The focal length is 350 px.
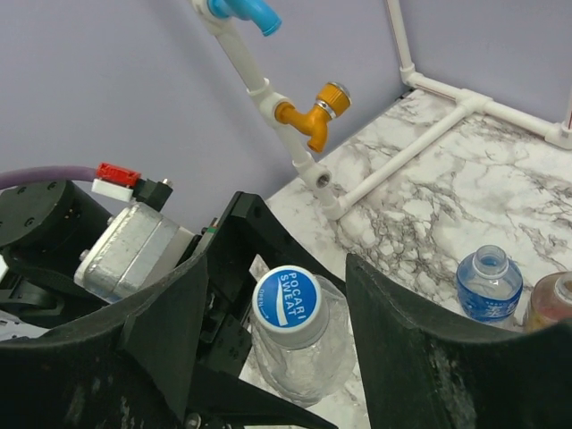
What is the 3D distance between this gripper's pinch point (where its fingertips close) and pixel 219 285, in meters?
0.089

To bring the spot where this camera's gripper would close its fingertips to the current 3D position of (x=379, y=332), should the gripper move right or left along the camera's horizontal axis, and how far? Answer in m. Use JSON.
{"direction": "right", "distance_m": 0.030}

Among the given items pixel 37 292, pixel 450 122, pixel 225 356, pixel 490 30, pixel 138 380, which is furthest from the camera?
pixel 450 122

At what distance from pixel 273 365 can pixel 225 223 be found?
0.297 ft

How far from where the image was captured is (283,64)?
69.1 centimetres

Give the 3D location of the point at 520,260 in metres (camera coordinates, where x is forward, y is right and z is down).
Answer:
(0.516, 0.345, 0.065)

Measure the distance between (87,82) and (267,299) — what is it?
1.868 feet

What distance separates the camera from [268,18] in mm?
299

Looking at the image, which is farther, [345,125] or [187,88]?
[345,125]

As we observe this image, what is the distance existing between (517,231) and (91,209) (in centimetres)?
58.0

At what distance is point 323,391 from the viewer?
0.193 metres

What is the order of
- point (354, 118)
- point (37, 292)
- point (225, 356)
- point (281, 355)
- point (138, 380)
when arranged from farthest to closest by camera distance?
point (354, 118), point (37, 292), point (225, 356), point (281, 355), point (138, 380)

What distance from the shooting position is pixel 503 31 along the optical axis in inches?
22.31

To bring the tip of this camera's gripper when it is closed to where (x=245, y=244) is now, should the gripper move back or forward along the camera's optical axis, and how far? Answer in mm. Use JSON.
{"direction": "forward", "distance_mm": 94}

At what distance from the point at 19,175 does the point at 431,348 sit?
261 millimetres

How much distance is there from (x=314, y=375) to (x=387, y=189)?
55.9 cm

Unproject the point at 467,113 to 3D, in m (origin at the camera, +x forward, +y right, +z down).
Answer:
(0.700, 0.361, -0.210)

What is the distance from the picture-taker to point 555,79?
54.4cm

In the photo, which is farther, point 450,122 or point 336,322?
point 450,122

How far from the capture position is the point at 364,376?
11.5 centimetres

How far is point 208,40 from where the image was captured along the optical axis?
0.601 metres

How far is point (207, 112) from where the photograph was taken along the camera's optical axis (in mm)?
673

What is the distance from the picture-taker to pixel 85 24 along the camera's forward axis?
512 millimetres

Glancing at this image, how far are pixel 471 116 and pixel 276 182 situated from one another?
444 millimetres

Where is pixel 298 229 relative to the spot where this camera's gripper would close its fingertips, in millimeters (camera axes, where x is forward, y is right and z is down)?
(583, 25, 6)

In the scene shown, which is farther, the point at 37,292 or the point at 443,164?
the point at 443,164

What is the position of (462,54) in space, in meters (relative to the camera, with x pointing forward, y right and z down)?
(0.675, 0.339, -0.316)
